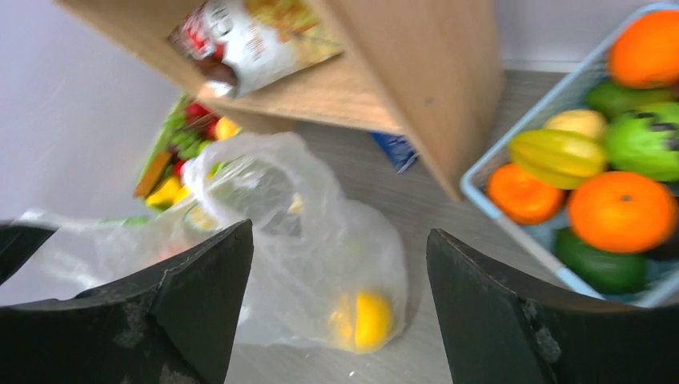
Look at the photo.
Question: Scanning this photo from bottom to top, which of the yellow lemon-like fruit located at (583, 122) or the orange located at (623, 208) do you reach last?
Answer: The yellow lemon-like fruit.

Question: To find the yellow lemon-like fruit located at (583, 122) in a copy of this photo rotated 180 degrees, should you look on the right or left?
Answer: Left.

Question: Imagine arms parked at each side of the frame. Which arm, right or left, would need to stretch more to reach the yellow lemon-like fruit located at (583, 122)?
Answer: Left.

